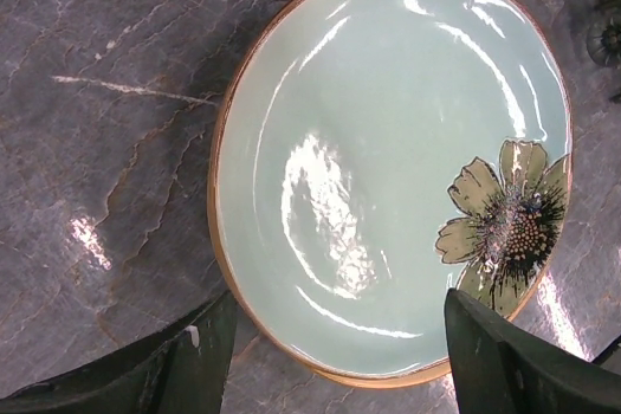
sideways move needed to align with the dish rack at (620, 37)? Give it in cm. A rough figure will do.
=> right by 16
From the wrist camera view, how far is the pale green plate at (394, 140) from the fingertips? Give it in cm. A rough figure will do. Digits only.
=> 11
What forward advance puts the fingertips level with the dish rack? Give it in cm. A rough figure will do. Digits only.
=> 18
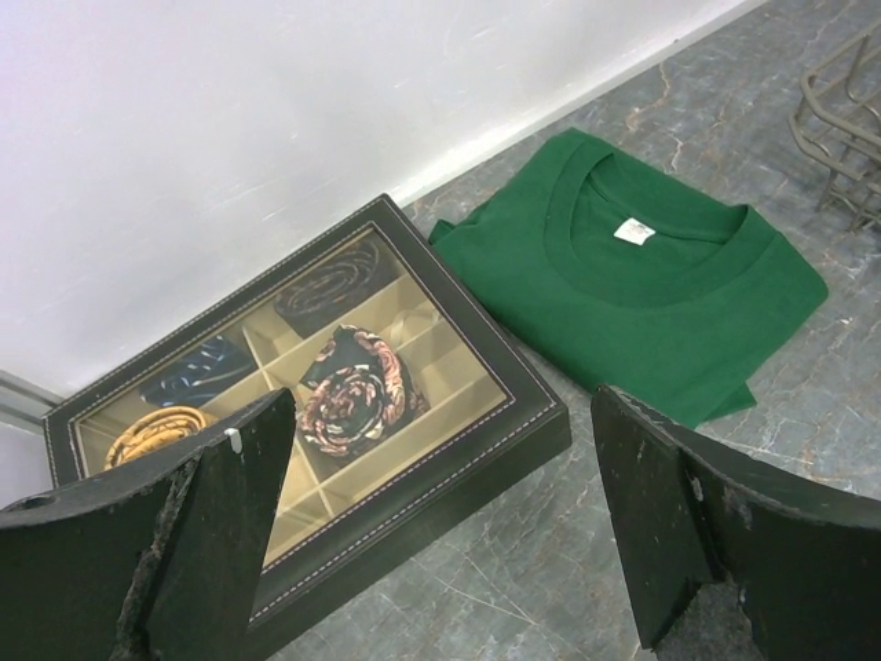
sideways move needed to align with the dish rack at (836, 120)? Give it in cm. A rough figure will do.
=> right by 31
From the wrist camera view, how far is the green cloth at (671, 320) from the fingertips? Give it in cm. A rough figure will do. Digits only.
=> 31
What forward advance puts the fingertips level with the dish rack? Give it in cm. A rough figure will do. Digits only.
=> 31
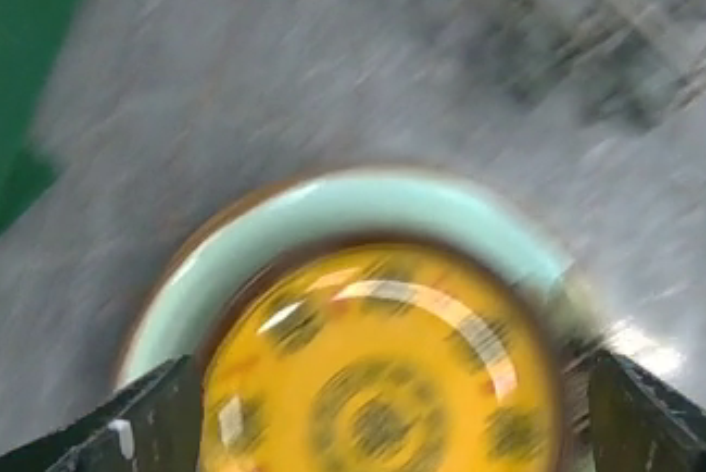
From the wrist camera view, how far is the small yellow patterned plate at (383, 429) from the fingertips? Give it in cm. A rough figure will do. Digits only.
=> 19
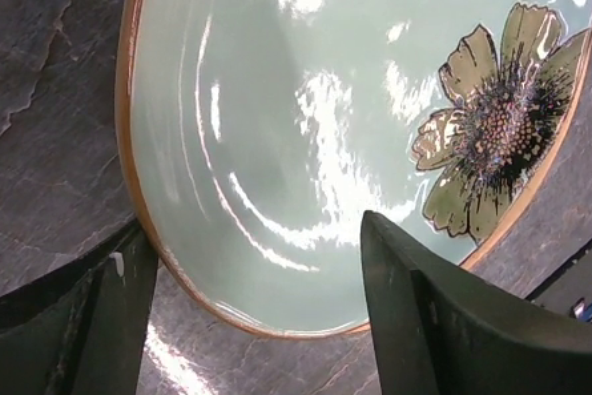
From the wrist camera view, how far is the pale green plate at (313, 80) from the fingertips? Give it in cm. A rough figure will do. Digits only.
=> 6
